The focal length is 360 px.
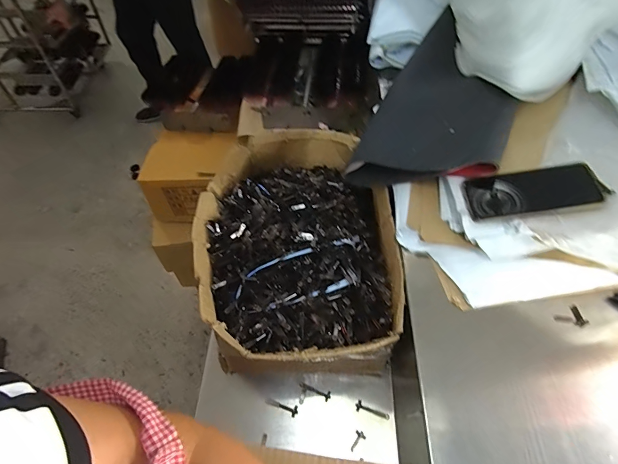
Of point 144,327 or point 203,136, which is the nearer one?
point 203,136

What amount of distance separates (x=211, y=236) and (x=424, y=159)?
14.30 inches

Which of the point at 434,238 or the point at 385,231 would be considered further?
the point at 385,231

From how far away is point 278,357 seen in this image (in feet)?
1.481

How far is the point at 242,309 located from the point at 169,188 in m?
0.567

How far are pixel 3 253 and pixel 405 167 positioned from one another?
180.1 cm

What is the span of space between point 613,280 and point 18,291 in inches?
74.77

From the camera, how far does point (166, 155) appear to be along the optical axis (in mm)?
1043

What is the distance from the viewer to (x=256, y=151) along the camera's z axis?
2.380ft

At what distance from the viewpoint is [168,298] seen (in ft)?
4.747

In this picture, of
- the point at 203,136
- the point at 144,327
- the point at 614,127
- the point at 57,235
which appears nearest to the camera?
the point at 614,127

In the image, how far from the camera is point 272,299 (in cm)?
52.4

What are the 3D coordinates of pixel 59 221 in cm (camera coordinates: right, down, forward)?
(-116.8, -4.4, 167.8)

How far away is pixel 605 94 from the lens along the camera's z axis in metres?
0.522

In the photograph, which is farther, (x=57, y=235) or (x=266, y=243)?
(x=57, y=235)

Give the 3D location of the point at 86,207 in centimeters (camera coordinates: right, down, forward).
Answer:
(-106.3, -11.2, 172.1)

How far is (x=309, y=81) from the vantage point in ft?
3.119

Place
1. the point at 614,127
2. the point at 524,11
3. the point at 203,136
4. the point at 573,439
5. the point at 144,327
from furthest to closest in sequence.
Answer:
1. the point at 144,327
2. the point at 203,136
3. the point at 524,11
4. the point at 614,127
5. the point at 573,439

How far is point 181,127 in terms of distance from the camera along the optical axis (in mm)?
1173

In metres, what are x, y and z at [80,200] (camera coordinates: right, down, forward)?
(-1.106, -0.148, 1.746)

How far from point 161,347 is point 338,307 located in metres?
1.075

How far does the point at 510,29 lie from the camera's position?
1.902 feet

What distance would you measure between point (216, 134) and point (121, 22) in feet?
4.078
